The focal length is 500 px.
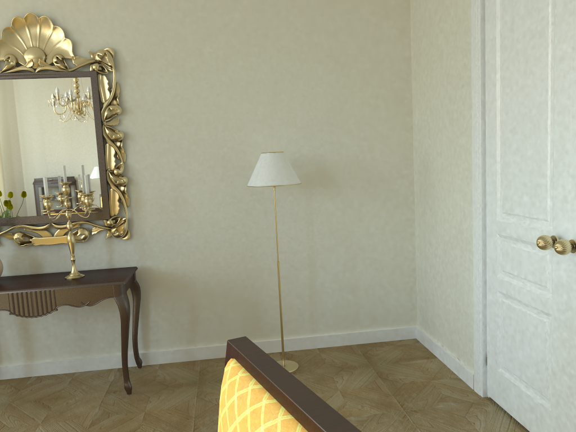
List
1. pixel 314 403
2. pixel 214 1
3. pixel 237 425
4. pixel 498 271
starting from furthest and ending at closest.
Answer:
1. pixel 214 1
2. pixel 498 271
3. pixel 237 425
4. pixel 314 403

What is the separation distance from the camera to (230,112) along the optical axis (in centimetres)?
369

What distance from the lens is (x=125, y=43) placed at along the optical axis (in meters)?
3.54

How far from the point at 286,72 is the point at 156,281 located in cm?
184

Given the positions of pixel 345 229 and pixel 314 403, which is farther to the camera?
pixel 345 229

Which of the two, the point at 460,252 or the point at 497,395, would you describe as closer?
the point at 497,395

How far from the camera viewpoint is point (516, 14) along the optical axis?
2.50 metres

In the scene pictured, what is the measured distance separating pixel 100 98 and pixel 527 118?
108 inches

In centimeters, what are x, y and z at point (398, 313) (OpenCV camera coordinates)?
(89, 78, 403)

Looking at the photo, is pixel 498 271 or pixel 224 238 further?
pixel 224 238

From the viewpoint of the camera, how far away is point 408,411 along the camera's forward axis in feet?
9.56

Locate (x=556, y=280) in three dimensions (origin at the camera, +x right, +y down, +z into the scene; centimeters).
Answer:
(125, 30, 232)

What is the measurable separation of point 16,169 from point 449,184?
9.78 feet

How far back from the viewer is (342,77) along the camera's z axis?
377cm

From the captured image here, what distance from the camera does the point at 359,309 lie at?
157 inches

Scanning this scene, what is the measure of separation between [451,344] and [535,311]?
1.03 meters

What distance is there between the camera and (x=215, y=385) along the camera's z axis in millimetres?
3388

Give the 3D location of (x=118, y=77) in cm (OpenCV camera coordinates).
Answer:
(-121, -99, 356)

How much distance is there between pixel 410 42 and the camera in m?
3.81

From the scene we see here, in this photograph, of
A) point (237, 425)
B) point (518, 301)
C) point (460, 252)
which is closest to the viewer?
point (237, 425)

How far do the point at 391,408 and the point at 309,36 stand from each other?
2.62 metres

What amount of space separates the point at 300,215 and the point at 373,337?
3.78 feet

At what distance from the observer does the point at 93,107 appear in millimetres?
3504
